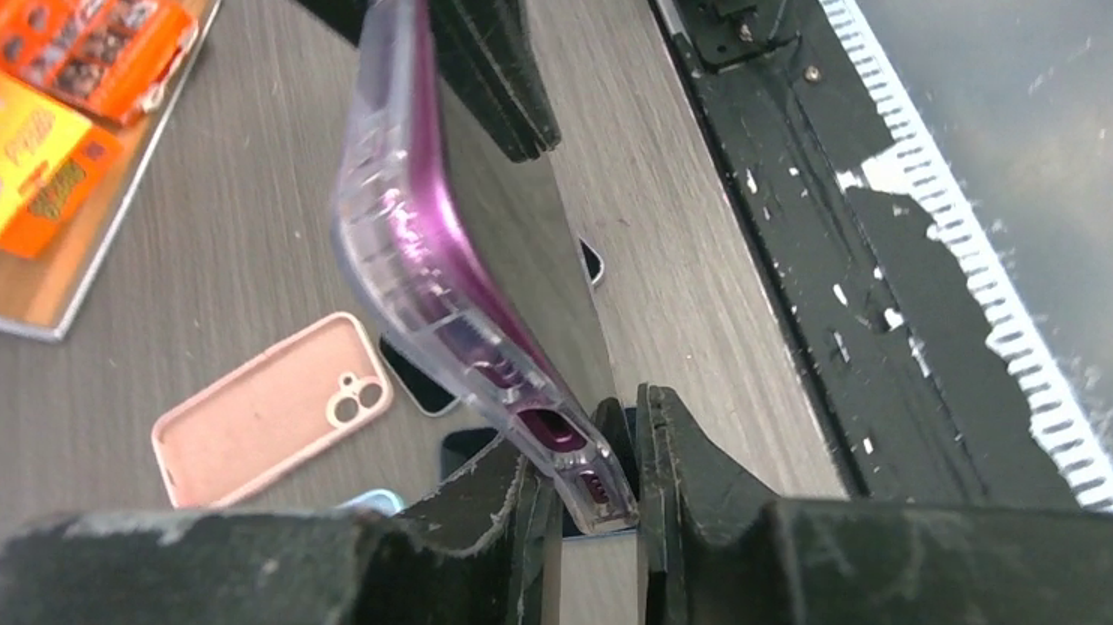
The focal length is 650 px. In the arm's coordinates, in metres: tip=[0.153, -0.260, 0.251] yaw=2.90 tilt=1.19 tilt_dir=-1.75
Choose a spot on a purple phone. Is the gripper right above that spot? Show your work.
Purple phone: pixel (416, 269)
Going straight down, the gripper lands at: (602, 402)
Error right in the picture ≈ -0.006 m
Error up in the picture ≈ 0.000 m
Picture right, in the arm's axes = (cos(yaw), sin(yaw)) = (cos(2.90), sin(2.90)) = (-0.971, 0.239)
Picture up, in the arm's axes = (-sin(yaw), cos(yaw)) = (-0.239, -0.971)
Move = error right × picture right + error up × picture up = -0.006 × (-0.971, 0.239) + 0.000 × (-0.239, -0.971) = (0.006, -0.001) m
New position = tip + move = (0.153, -0.260) + (0.006, -0.001) = (0.159, -0.261) m
Distance to move = √(0.006² + (-0.001)²) = 0.006 m
Lined up (within 0.02 m)? 0.006 < 0.02, so yes
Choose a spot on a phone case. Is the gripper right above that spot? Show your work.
Phone case: pixel (309, 391)
Going straight down, the gripper lands at: (602, 402)
Error right in the picture ≈ -0.235 m
Error up in the picture ≈ 0.058 m
Picture right, in the arm's axes = (cos(yaw), sin(yaw)) = (cos(2.90), sin(2.90)) = (-0.971, 0.239)
Picture up, in the arm's axes = (-sin(yaw), cos(yaw)) = (-0.239, -0.971)
Move = error right × picture right + error up × picture up = -0.235 × (-0.971, 0.239) + 0.058 × (-0.239, -0.971) = (0.214, -0.112) m
New position = tip + move = (0.153, -0.260) + (0.214, -0.112) = (0.367, -0.372) m
Distance to move = √(0.214² + (-0.112)²) = 0.242 m
Lined up (within 0.02 m)? 0.242 ≥ 0.02, so no
